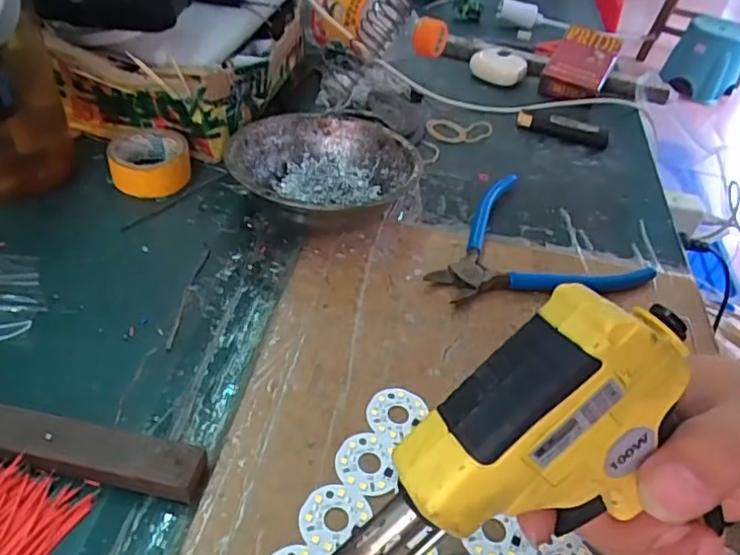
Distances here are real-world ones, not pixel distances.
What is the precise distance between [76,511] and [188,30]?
1.144 feet

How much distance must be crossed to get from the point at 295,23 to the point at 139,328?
297 millimetres

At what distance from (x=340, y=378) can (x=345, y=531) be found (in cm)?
8.1

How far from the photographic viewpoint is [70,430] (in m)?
0.261

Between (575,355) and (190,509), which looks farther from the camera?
(190,509)

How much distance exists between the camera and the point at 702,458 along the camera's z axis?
18.5 cm

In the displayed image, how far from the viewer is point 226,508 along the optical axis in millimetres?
255

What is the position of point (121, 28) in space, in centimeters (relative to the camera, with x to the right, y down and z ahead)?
(-18.3, -18.3, 43.9)

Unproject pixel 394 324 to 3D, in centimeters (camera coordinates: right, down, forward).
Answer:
(1.4, 2.7, 34.4)

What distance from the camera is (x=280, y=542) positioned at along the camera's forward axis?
0.809 feet

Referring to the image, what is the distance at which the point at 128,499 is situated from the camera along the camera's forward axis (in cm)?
25.6

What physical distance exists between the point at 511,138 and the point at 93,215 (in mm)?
350

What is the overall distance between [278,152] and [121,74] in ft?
0.396

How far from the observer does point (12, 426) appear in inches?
10.25

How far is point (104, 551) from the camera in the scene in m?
0.241

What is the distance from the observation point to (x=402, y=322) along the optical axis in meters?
0.346

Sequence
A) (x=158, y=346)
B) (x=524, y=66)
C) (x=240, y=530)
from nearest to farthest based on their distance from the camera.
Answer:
(x=240, y=530)
(x=158, y=346)
(x=524, y=66)

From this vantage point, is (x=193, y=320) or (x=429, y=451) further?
(x=193, y=320)

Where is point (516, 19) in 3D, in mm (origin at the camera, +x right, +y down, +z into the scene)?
(184, -323, 746)

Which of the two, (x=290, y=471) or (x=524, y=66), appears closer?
(x=290, y=471)

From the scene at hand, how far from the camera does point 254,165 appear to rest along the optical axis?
418 millimetres

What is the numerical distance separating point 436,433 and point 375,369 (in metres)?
0.144

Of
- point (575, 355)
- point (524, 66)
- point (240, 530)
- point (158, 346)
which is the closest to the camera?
point (575, 355)
